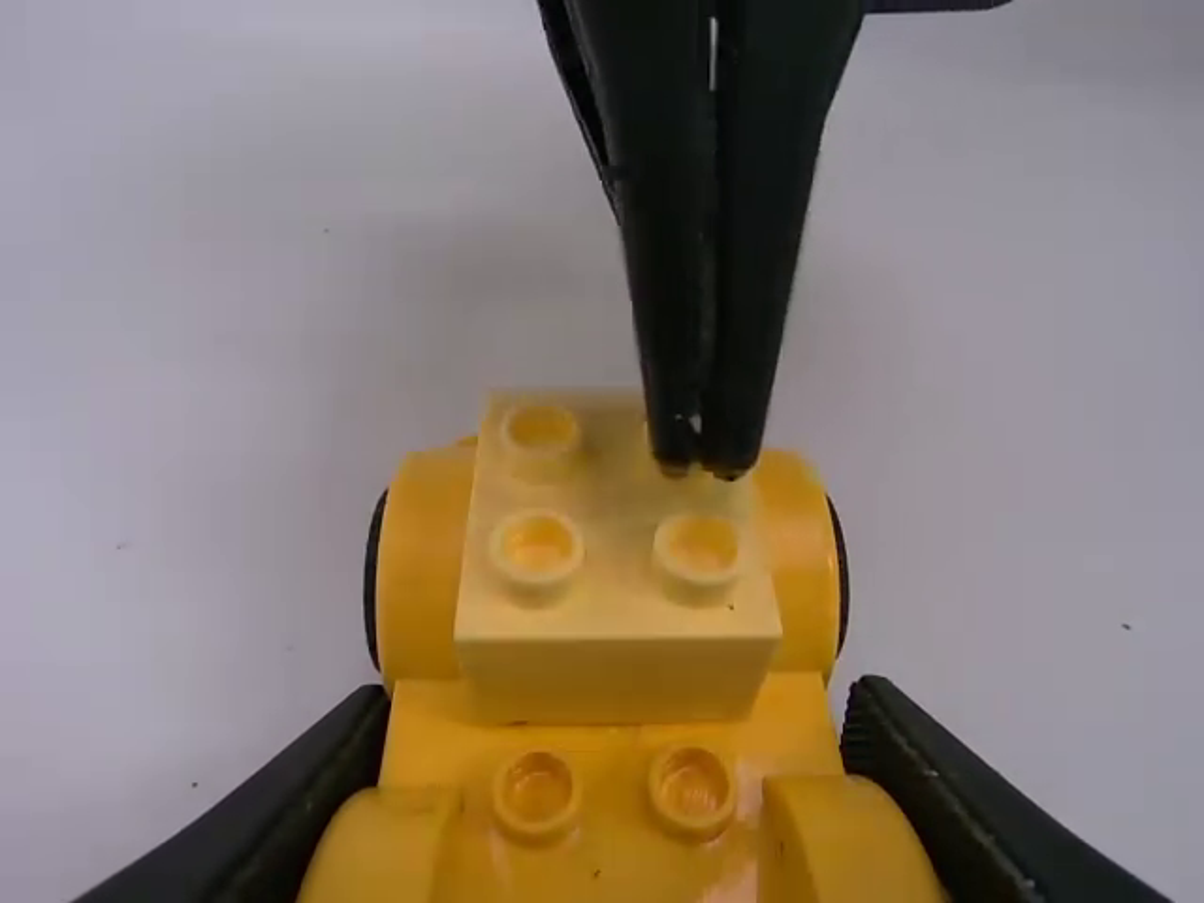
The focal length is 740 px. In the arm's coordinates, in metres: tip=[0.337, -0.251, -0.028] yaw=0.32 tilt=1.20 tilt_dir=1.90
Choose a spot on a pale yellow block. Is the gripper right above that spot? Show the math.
Pale yellow block: at (614, 649)
Spot straight below the gripper: (621, 725)
Offset right in the image ~ 0.000 m
Offset up in the image ~ -0.005 m (measured in the arm's xy plane; from this camera angle, the point appears above the landing spot)
Image right, in the arm's axes = (cos(yaw), sin(yaw)) = (cos(0.32), sin(0.32)) = (0.949, 0.315)
Image up, in the arm's axes = (-sin(yaw), cos(yaw)) = (-0.315, 0.949)
Move = offset right * image right + offset up * image up = 0.000 * (0.949, 0.315) + (-0.005) * (-0.315, 0.949) = (0.002, -0.005) m
New position = tip + move = (0.337, -0.251) + (0.002, -0.005) = (0.339, -0.256) m
Length of the move = sqrt(0.002**2 + (-0.005)**2) = 0.005 m
Lined up (within 0.02 m)? 0.005 < 0.02, so yes
